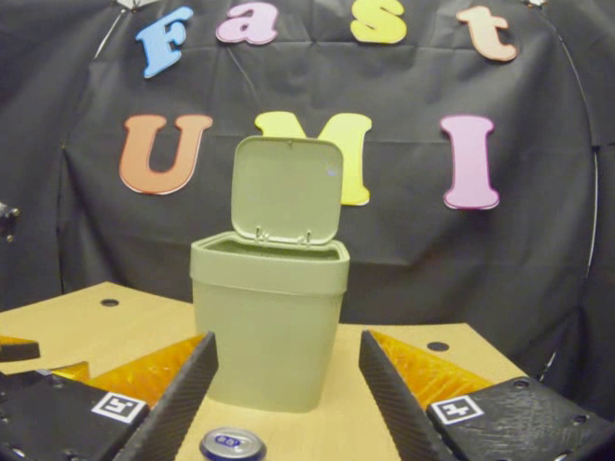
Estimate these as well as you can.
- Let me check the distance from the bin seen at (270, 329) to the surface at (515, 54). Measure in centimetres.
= 111.8
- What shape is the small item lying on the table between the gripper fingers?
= A flat oval
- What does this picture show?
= A gripper's two fingers reach toward an open pale green bin and a small oval object on a wooden table, with colorful letters on a black backdrop behind.
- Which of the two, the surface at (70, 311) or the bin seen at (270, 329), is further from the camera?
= surface at (70, 311)
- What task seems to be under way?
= Probably putting the small object in the bin
